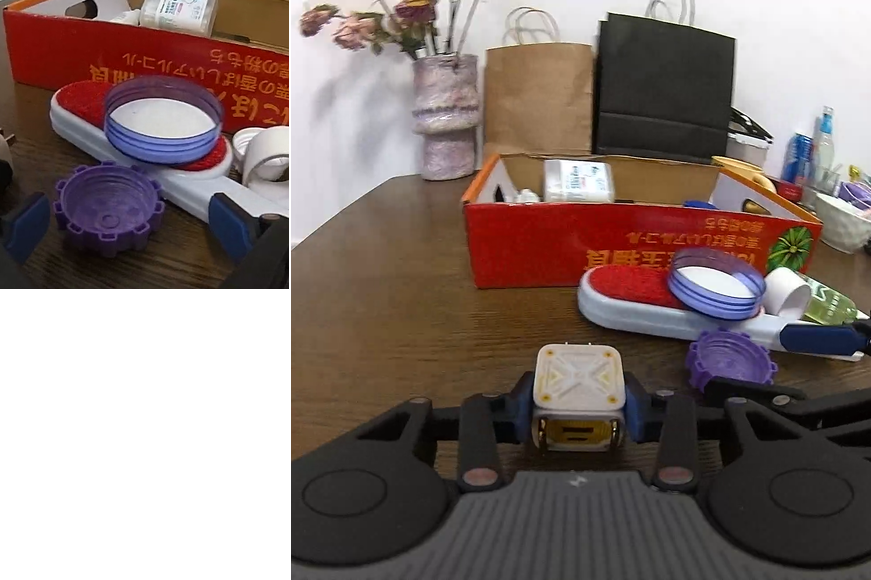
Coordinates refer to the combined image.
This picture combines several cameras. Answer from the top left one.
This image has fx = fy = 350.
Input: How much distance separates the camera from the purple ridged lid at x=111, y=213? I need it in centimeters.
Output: Roughly 16.7 cm from the viewpoint.
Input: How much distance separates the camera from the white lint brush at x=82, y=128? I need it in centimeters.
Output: Roughly 21.5 cm from the viewpoint.
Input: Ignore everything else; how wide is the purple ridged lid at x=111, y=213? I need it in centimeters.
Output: Something like 5.2 cm.
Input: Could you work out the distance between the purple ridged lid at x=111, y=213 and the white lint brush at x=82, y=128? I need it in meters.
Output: Around 0.065 m.
